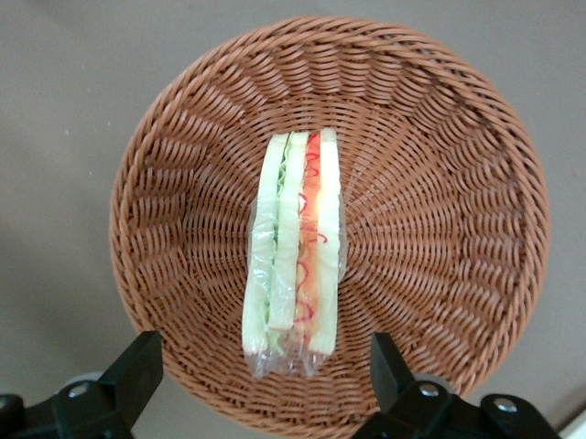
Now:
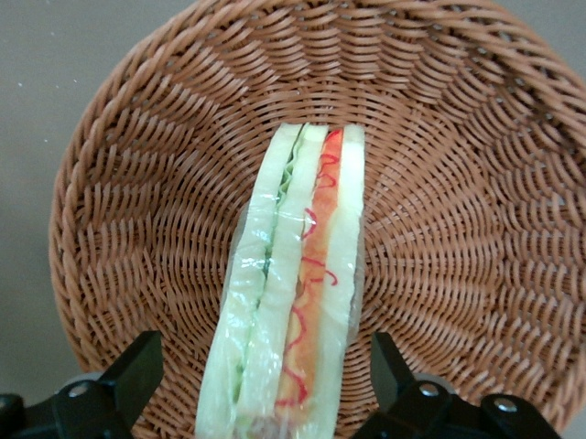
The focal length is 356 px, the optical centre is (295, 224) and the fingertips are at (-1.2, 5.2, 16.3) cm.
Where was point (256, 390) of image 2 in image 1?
[280, 310]
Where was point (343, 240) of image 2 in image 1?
[328, 211]
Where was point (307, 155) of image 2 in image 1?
[295, 155]
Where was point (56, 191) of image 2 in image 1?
[112, 207]
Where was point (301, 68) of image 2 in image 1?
[283, 90]
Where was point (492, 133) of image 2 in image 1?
[433, 119]
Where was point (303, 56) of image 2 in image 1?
[283, 82]
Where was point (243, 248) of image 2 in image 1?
[257, 226]
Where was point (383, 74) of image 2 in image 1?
[345, 87]
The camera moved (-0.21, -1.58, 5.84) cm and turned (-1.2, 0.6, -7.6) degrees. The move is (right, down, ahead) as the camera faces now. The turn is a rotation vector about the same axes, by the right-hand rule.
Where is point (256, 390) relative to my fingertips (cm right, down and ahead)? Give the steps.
Same point in image 1: (280, 310)
Lens distortion: small
With the camera's turn undone = (280, 310) rotated by (1.2, -0.6, 7.6) degrees = (266, 299)
Parallax in y = 299 - 390 = -91 px
Pixels from centre = 299 - 224 = 75 px
Depth = (focal length · move down - pixels from centre · move ahead) / parallax = (356 · (-1.58) - 75 · 5.84) / (-91) = (-562.48 - 438) / (-91) = -1000.48 / (-91) = 11.0 cm
Right of the camera = (x - centre x) · depth / focal length = (256 - 295) · 11.0 / 356 = -1.2 cm
Down from the camera = (y - centre y) · depth / focal length = (390 - 224) · 11.0 / 356 = 5.1 cm
From the fingertips = (right, down, depth) - fingertips = (-1.2, 5.1, 11.0) - (-1.2, 5.2, 16.3) = (0.0, -0.1, -5.3) cm
Between the fingers? no
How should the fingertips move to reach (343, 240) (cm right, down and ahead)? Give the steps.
Same point in image 1: (328, 211)
Lens distortion: small
With the camera's turn undone = (328, 211) rotated by (1.2, -0.6, 7.6) degrees = (326, 208)
Parallax in y = 208 - 240 = -32 px
Pixels from centre = 208 - 224 = -16 px
Depth = (focal length · move down - pixels from centre · move ahead) / parallax = (356 · (-1.58) - (-16) · 5.84) / (-32) = (-562.48 - (-93.44)) / (-32) = -469.04 / (-32) = 14.7 cm
Right of the camera = (x - centre x) · depth / focal length = (343 - 295) · 14.7 / 356 = 2.0 cm
Down from the camera = (y - centre y) · depth / focal length = (240 - 224) · 14.7 / 356 = 0.7 cm
From the fingertips = (right, down, depth) - fingertips = (2.0, 0.7, 14.7) - (-1.2, 5.2, 16.3) = (3.2, -4.5, -1.6) cm
Between the fingers? no
